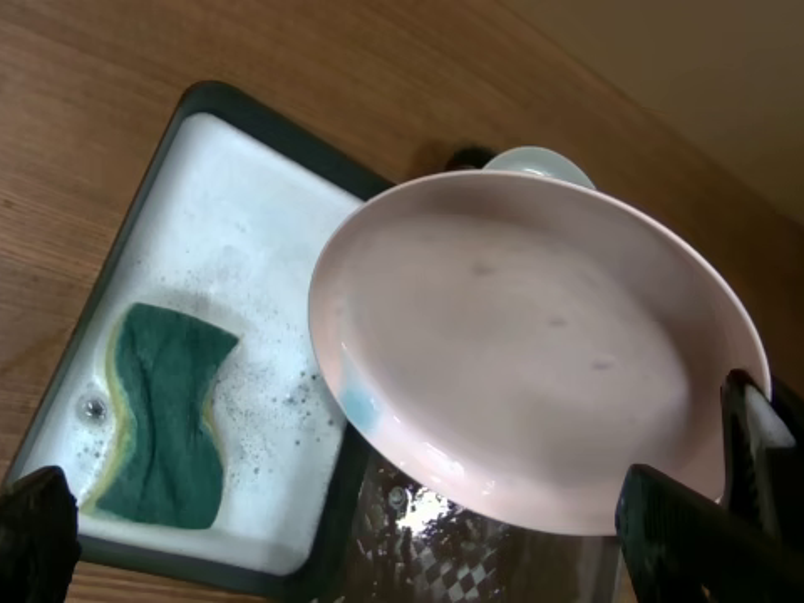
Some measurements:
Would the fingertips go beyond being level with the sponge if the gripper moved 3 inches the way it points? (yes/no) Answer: No.
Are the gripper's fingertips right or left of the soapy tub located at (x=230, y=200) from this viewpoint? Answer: right
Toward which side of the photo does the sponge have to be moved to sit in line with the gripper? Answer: right
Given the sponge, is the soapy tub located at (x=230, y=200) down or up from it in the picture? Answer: up
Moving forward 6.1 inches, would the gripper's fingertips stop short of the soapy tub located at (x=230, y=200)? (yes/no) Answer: Yes.
